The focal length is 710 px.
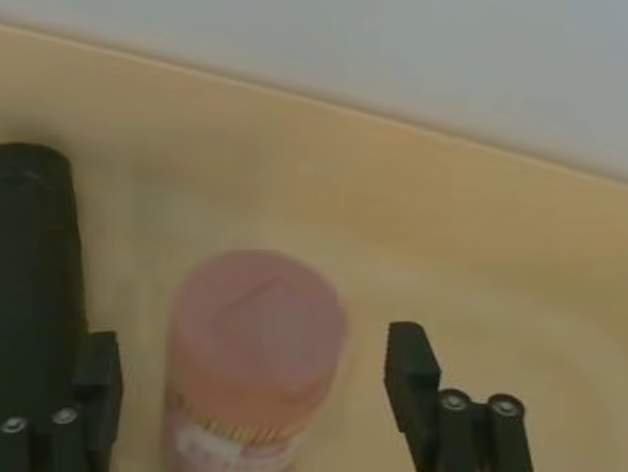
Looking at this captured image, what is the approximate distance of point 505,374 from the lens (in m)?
0.28

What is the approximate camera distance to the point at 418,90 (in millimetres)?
248

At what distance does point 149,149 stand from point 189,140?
1.9cm

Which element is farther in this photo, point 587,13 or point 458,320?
point 458,320

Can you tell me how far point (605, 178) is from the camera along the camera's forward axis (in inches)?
10.25

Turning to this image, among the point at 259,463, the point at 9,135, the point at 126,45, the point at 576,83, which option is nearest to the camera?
the point at 259,463

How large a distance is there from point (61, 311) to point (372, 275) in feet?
0.40

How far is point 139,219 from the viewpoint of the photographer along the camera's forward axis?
0.29m

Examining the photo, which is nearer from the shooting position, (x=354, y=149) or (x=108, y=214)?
(x=354, y=149)

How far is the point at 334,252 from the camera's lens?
29.0 cm

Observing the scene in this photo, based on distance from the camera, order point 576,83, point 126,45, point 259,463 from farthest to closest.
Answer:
point 126,45 → point 576,83 → point 259,463

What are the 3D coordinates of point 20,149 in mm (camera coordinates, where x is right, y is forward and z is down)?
(-115, 265, -34)

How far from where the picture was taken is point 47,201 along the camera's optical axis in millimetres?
259

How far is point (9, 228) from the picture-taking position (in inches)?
9.79

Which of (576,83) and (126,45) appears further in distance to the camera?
(126,45)

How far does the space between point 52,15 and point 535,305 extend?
0.715 ft

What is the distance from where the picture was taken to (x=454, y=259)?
28.8cm

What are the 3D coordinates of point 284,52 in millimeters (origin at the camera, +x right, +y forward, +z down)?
(-11, 246, -64)

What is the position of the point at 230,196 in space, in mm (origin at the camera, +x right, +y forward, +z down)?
(-34, 286, -16)

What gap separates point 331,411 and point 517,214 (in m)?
0.10

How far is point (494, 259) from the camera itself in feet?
0.93

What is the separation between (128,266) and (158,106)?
0.219ft

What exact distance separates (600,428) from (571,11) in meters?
0.15
